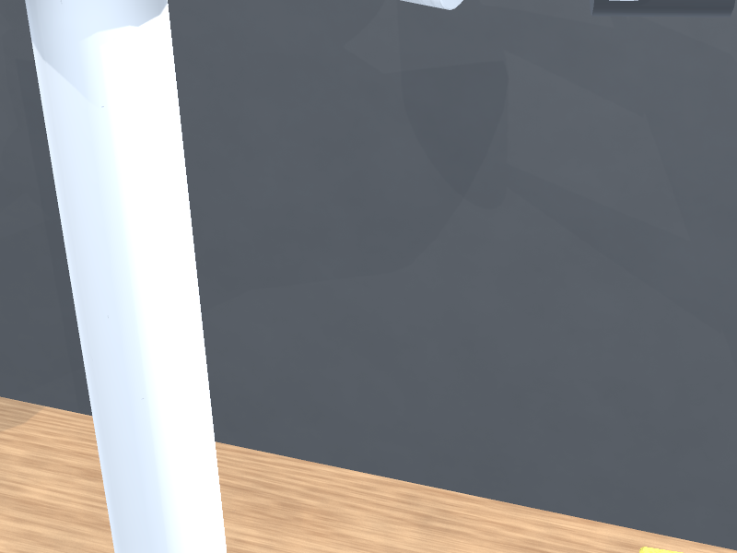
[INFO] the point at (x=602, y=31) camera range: 1.21 m
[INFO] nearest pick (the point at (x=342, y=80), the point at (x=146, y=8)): the point at (x=146, y=8)
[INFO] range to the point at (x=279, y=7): 1.28 m
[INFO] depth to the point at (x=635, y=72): 1.22 m
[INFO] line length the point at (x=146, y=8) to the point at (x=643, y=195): 0.71 m
